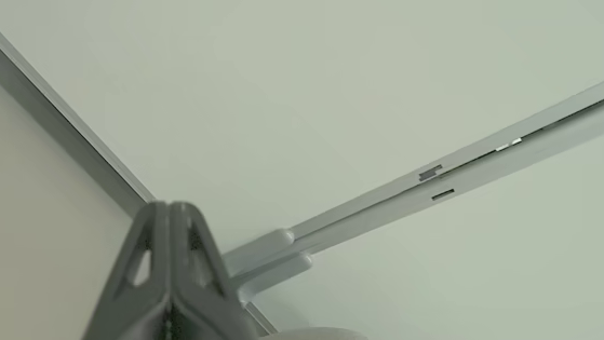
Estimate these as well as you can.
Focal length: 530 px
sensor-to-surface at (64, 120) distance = 0.865m
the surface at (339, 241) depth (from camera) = 0.975m
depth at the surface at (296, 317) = 1.082m
